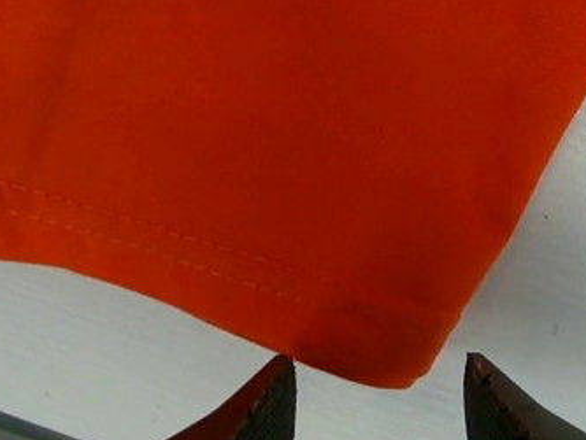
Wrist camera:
(1) From point (439, 128), how far is point (514, 412)? Report lengths in cm. Number only.
Solution: 6.5
(2) How much farther away does point (39, 407) sit than point (132, 204)? Report lengths in cm. Number only.
Solution: 6.1
(3) Point (260, 107) vs point (514, 412): is the first one farther from the camera?
Solution: yes
(4) How far is point (439, 128) from where the picture was taken? Report lengths in cm. Number only.
Solution: 14.7
(5) i need the depth for point (369, 249)
Report lengths in cm. Number only.
Solution: 16.1
(6) depth from camera for point (174, 13)
Report lengths in cm. Number only.
Solution: 14.6
(7) Distance, point (369, 249) to point (132, 204)? Report lengths in cm. Number only.
Solution: 5.5
